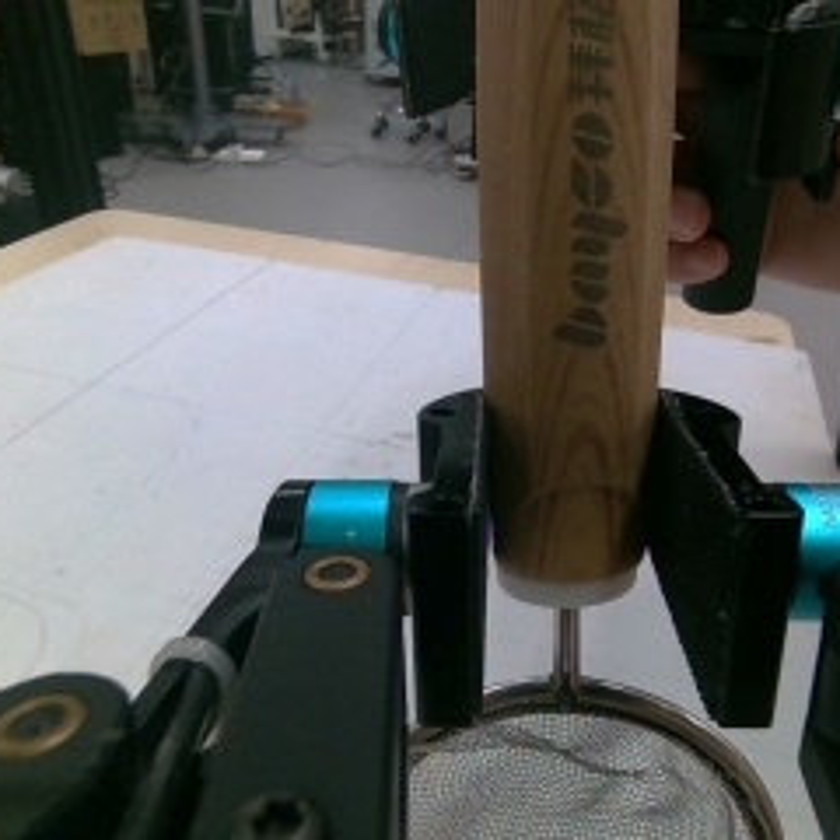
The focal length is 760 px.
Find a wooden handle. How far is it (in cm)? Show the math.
Position in the image: (565, 495)
Endpoints: (484, 302), (659, 302)
Size in pixels = 659 - 484 = 175 px
Physical size: about 2.0 cm
Depth = focal length * physical size / size in pixels = 760 * 2.0 / 175 = 8.7 cm
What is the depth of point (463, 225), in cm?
274.2
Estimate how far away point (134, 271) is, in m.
0.514
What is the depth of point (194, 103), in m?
3.363
